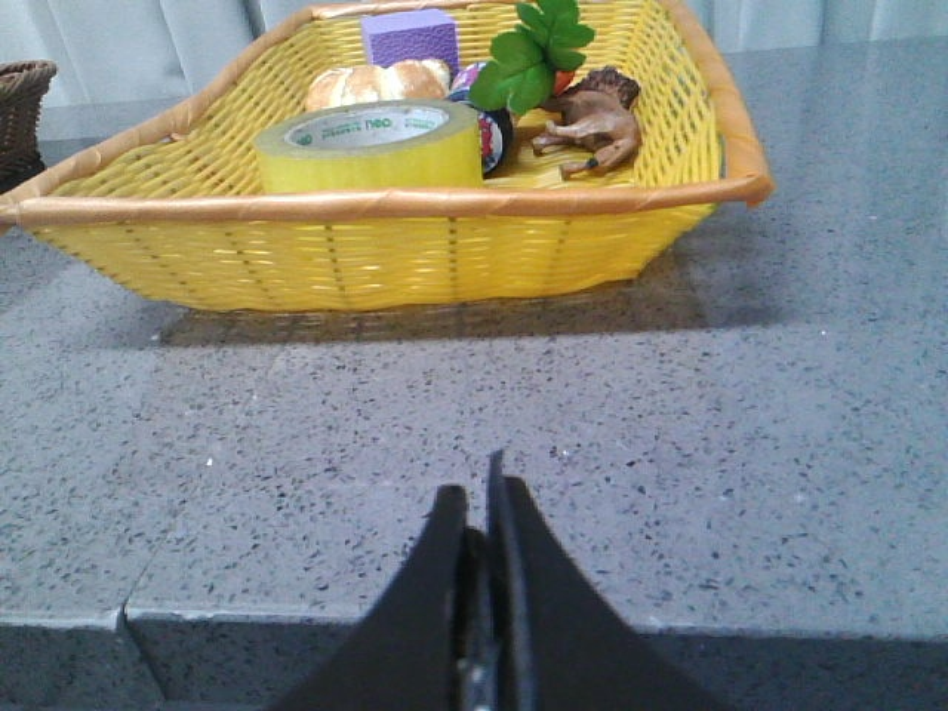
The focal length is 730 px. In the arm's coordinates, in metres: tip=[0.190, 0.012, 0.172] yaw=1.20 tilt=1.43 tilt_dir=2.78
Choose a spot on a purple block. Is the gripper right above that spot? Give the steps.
Purple block: at (419, 33)
Spot straight below the gripper: below the image
Gap right in the image ≈ -0.033 m
Gap up in the image ≈ 0.445 m
Image right, in the arm's axes = (cos(yaw), sin(yaw)) = (cos(1.20), sin(1.20)) = (0.362, 0.932)
Image up, in the arm's axes = (-sin(yaw), cos(yaw)) = (-0.932, 0.362)
Move = gap right × image right + gap up × image up = -0.033 × (0.362, 0.932) + 0.445 × (-0.932, 0.362) = (-0.427, 0.130) m
New position = tip + move = (0.190, 0.012) + (-0.427, 0.130) = (-0.237, 0.142) m
Length of the move = √((-0.427)² + 0.130²) = 0.446 m
Lined up (within 0.02 m)? 0.446 ≥ 0.02, so no
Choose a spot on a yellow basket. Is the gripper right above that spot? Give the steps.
Yellow basket: at (163, 206)
Spot straight below the gripper: below the image
Gap right in the image ≈ -0.116 m
Gap up in the image ≈ 0.175 m
Image right, in the arm's axes = (cos(yaw), sin(yaw)) = (cos(1.20), sin(1.20)) = (0.362, 0.932)
Image up, in the arm's axes = (-sin(yaw), cos(yaw)) = (-0.932, 0.362)
Move = gap right × image right + gap up × image up = -0.116 × (0.362, 0.932) + 0.175 × (-0.932, 0.362) = (-0.205, -0.045) m
New position = tip + move = (0.190, 0.012) + (-0.205, -0.045) = (-0.015, -0.033) m
Length of the move = √((-0.205)² + (-0.045)²) = 0.210 m
Lined up (within 0.02 m)? 0.210 ≥ 0.02, so no
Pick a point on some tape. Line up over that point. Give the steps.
Tape: at (412, 141)
Spot straight below the gripper: below the image
Gap right in the image ≈ -0.028 m
Gap up in the image ≈ 0.250 m
Image right, in the arm's axes = (cos(yaw), sin(yaw)) = (cos(1.20), sin(1.20)) = (0.362, 0.932)
Image up, in the arm's axes = (-sin(yaw), cos(yaw)) = (-0.932, 0.362)
Move = gap right × image right + gap up × image up = -0.028 × (0.362, 0.932) + 0.250 × (-0.932, 0.362) = (-0.243, 0.064) m
New position = tip + move = (0.190, 0.012) + (-0.243, 0.064) = (-0.053, 0.076) m
Length of the move = √((-0.243)² + 0.064²) = 0.251 m
Lined up before moving (within 0.02 m)? 0.251 ≥ 0.02, so no
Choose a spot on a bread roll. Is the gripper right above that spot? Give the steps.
Bread roll: at (409, 77)
Spot straight below the gripper: below the image
Gap right in the image ≈ -0.039 m
Gap up in the image ≈ 0.396 m
Image right, in the arm's axes = (cos(yaw), sin(yaw)) = (cos(1.20), sin(1.20)) = (0.362, 0.932)
Image up, in the arm's axes = (-sin(yaw), cos(yaw)) = (-0.932, 0.362)
Move = gap right × image right + gap up × image up = -0.039 × (0.362, 0.932) + 0.396 × (-0.932, 0.362) = (-0.383, 0.107) m
New position = tip + move = (0.190, 0.012) + (-0.383, 0.107) = (-0.193, 0.119) m
Length of the move = √((-0.383)² + 0.107²) = 0.398 m
Lined up (within 0.02 m)? 0.398 ≥ 0.02, so no
